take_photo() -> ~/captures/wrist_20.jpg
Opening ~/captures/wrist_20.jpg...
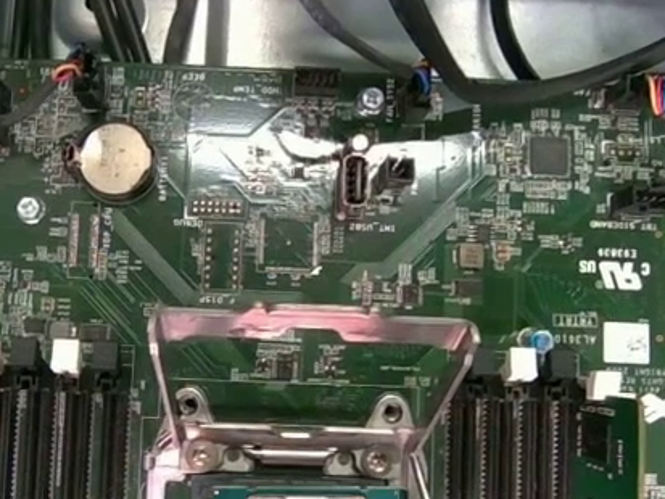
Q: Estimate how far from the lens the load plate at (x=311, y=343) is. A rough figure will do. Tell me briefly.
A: Estimated at 177 mm.
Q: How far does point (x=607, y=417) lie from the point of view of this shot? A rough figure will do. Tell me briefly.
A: 162 mm from the camera.
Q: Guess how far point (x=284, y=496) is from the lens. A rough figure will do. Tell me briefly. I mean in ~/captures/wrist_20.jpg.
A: Close to 150 mm.
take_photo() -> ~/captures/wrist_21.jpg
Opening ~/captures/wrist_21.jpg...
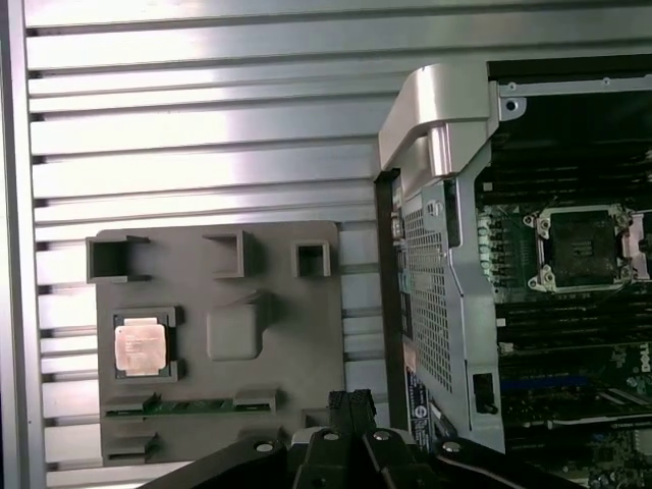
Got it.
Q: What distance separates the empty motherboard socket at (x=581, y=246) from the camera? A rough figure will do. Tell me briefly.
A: 354 mm or so.
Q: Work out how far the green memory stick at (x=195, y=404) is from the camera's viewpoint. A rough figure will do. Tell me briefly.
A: I'd say 348 mm.
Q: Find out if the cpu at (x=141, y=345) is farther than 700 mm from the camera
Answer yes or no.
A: no
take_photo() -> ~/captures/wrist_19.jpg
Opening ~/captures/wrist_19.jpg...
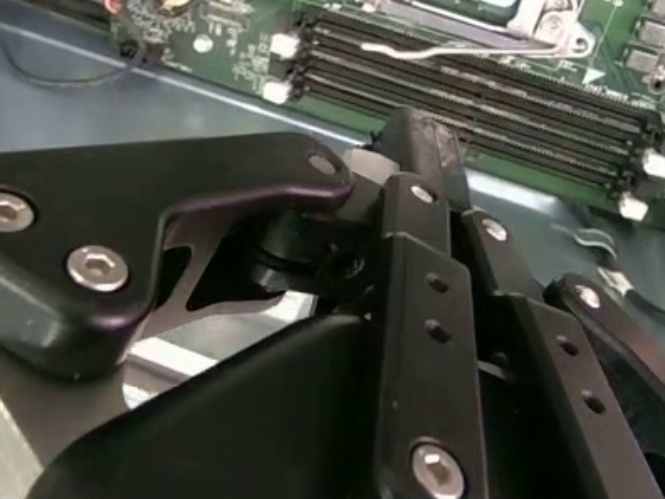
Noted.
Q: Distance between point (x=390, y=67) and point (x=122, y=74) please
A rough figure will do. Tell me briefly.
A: approx 116 mm
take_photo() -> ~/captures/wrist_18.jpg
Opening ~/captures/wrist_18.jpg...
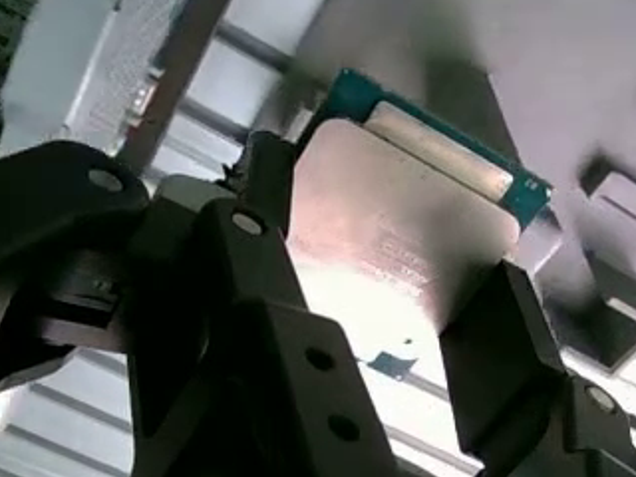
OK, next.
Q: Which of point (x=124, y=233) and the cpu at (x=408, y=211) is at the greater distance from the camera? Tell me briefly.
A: I'd go with the cpu at (x=408, y=211).
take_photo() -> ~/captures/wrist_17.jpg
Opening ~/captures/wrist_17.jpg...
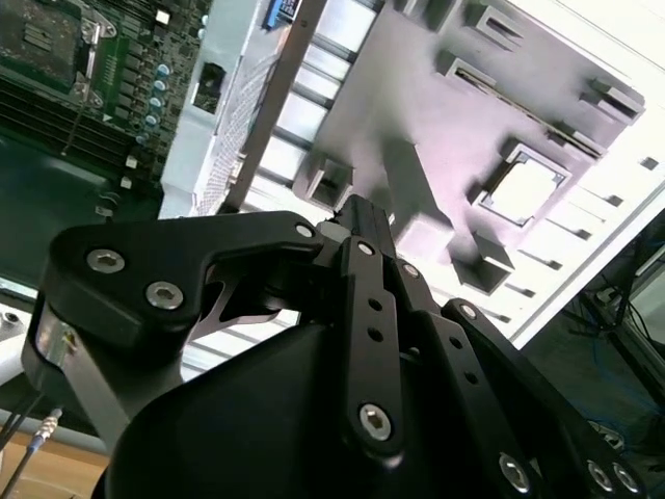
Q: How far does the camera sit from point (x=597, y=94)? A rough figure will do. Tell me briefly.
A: It's about 310 mm away.
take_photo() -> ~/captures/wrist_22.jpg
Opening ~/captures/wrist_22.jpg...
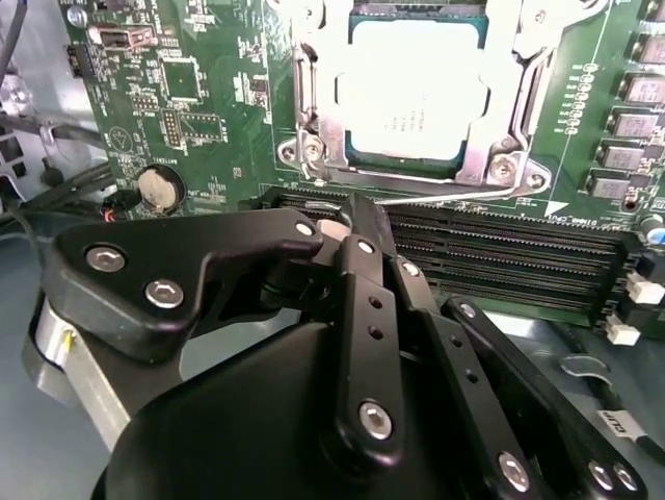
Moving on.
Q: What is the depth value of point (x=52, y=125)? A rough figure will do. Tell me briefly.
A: Its depth is about 218 mm.
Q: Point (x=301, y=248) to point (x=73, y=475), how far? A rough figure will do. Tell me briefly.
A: I get 100 mm.
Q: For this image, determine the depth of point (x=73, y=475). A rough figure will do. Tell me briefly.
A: 124 mm.
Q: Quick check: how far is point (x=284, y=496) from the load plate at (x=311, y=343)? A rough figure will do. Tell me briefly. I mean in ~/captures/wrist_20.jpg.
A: Around 44 mm, point to point.
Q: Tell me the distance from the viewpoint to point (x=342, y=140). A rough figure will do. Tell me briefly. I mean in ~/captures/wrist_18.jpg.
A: About 140 mm from the camera.
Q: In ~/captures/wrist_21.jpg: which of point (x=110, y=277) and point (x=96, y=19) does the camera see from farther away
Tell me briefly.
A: point (x=96, y=19)
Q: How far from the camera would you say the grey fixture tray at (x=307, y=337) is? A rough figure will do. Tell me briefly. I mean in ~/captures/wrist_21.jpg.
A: About 361 mm.
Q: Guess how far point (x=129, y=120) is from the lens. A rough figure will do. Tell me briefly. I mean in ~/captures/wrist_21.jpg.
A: Roughly 369 mm from the viewpoint.
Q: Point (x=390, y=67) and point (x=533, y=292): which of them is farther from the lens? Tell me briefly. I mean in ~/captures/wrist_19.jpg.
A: I'd go with point (x=390, y=67).
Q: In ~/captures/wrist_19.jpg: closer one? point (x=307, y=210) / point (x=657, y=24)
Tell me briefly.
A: The nearer one is point (x=307, y=210).
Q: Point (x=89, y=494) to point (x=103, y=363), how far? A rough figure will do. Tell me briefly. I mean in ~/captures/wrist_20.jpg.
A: It's about 39 mm.
